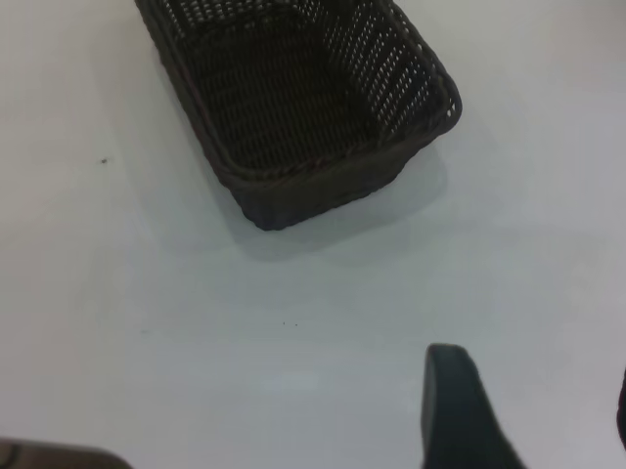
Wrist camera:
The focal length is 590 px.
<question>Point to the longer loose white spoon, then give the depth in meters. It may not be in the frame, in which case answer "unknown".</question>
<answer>unknown</answer>
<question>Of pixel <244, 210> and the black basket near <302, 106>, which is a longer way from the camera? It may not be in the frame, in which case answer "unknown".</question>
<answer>The more distant is the black basket near <302, 106>.</answer>
